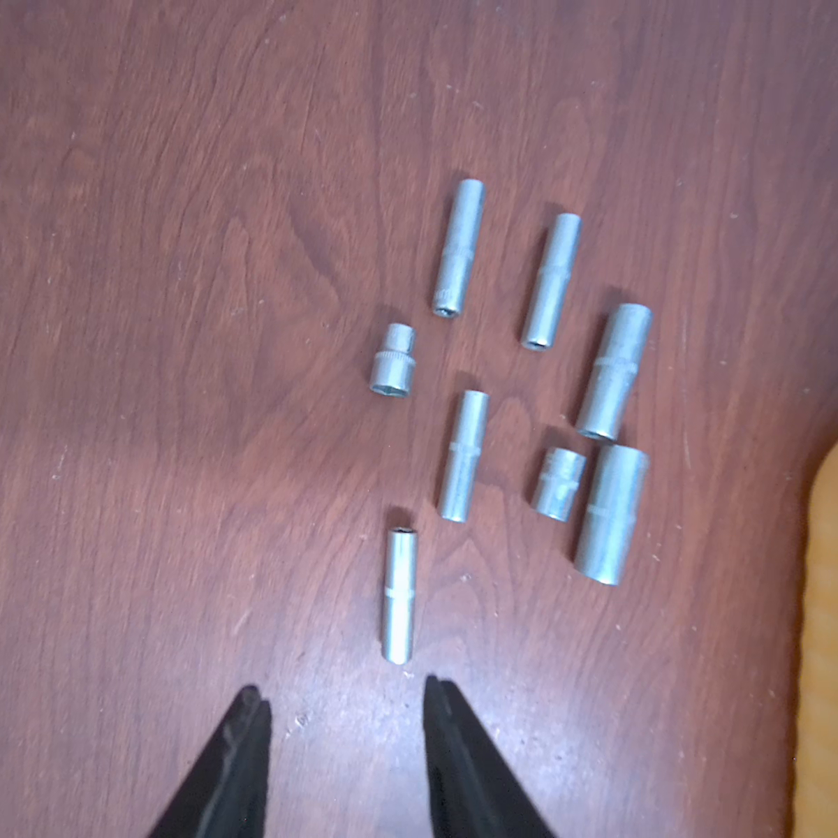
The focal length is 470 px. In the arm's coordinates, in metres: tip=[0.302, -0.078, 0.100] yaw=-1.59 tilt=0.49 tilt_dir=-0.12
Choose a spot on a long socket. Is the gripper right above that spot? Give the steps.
Long socket: at (400, 605)
Spot straight below the gripper: (343, 563)
Offset right in the image ≈ 0.021 m
Offset up in the image ≈ -0.013 m
Image right, in the arm's axes = (cos(yaw), sin(yaw)) = (cos(-1.59), sin(-1.59)) = (-0.019, -1.000)
Image up, in the arm's axes = (-sin(yaw), cos(yaw)) = (1.000, -0.019)
Move = offset right × image right + offset up × image up = 0.021 × (-0.019, -1.000) + (-0.013) × (1.000, -0.019) = (-0.013, -0.021) m
Goal = tip + move = (0.302, -0.078) + (-0.013, -0.021) = (0.289, -0.099) m
Length of the move = √((-0.013)² + (-0.021)²) = 0.025 m
Lined up (within 0.02 m)? 0.025 ≥ 0.02, so no
